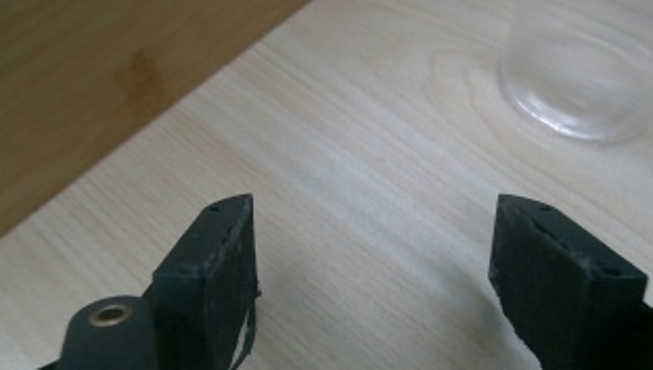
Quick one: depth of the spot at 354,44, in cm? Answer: 15.5cm.
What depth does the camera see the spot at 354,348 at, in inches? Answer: 4.1in.
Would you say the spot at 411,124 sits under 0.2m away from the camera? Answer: Yep.
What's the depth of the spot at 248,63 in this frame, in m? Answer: 0.152m.
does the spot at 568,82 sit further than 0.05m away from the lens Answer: Yep.
